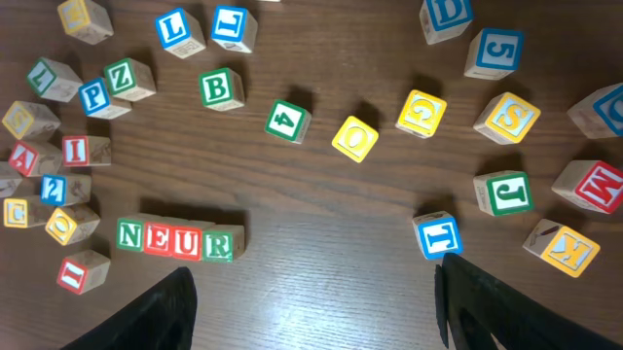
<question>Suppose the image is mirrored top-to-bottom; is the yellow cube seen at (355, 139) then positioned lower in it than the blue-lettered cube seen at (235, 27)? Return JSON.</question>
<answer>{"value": "no"}</answer>
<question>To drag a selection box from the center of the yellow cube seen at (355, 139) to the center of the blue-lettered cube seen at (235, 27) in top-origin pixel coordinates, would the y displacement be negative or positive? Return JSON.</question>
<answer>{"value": "negative"}</answer>
